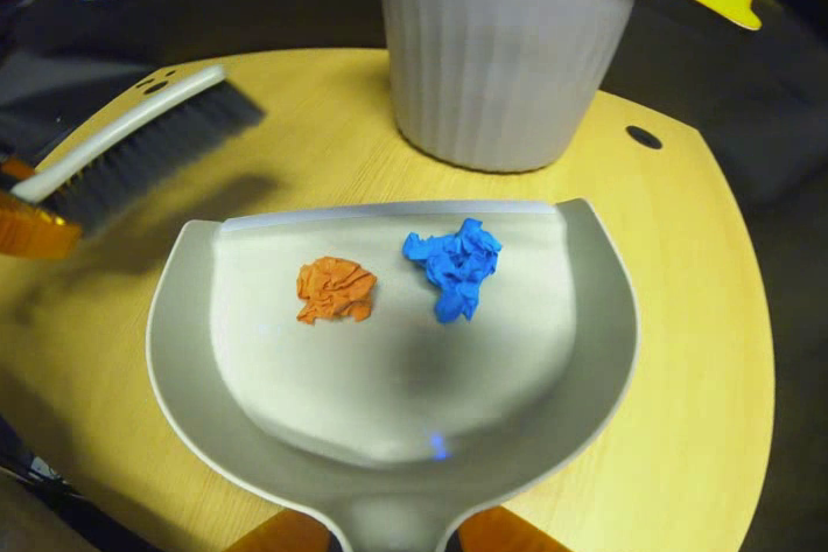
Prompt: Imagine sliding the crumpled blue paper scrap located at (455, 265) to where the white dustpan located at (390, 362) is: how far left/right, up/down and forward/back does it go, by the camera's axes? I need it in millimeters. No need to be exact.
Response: left 31; down 52; back 3

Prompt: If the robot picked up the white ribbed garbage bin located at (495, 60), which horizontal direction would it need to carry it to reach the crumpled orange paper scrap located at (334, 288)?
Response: left

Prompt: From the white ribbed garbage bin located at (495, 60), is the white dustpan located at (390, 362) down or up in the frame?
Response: down

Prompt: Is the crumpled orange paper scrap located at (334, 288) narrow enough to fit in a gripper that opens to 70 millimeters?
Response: yes

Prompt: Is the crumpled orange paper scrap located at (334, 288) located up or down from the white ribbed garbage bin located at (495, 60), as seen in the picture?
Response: down

